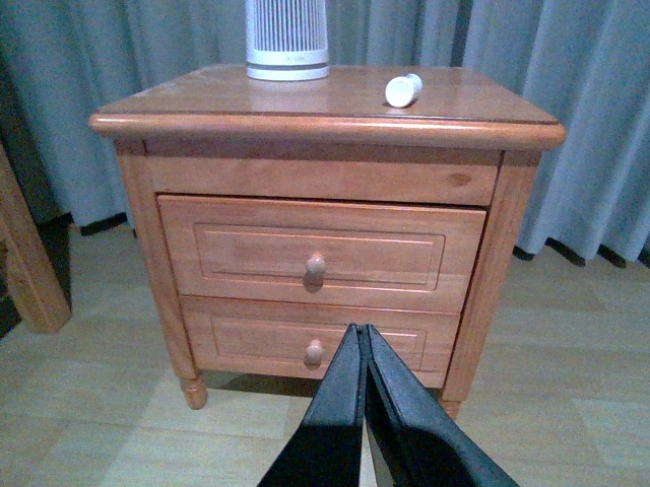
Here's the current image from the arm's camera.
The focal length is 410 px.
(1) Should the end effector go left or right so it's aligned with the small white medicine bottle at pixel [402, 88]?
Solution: right
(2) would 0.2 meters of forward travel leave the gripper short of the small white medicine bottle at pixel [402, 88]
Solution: yes
